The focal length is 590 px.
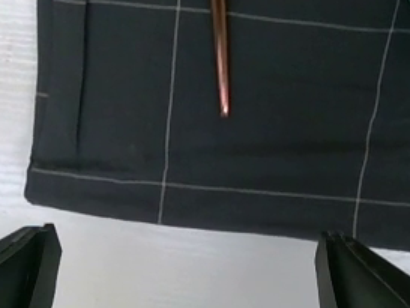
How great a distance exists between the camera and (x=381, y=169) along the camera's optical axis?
0.29 metres

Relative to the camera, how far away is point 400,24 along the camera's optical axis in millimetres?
269

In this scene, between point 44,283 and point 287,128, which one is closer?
point 44,283

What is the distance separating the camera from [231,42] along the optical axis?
0.28 m

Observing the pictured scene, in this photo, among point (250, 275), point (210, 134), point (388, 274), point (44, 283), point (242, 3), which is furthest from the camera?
point (250, 275)

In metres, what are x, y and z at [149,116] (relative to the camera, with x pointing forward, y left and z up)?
(0.289, 0.027, 0.018)

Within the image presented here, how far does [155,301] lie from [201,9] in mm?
164

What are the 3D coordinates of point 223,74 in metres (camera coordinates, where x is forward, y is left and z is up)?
(0.280, -0.009, 0.037)

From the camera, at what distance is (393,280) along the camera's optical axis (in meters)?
0.11

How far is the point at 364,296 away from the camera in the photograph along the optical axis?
0.373 ft

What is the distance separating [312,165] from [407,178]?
4.8 cm

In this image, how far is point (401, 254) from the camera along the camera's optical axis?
314 millimetres

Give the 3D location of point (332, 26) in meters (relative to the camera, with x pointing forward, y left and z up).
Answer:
(0.271, -0.058, 0.058)

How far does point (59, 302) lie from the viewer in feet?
1.11

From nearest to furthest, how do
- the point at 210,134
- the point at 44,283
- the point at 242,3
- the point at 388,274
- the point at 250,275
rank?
1. the point at 388,274
2. the point at 44,283
3. the point at 242,3
4. the point at 210,134
5. the point at 250,275

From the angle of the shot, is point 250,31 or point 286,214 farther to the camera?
point 286,214

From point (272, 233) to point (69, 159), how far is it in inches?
4.31

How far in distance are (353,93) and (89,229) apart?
15.5 centimetres

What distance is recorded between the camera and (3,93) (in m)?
0.29

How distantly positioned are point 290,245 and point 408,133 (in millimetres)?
85

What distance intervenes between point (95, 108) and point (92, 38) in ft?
0.11

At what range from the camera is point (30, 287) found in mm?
138
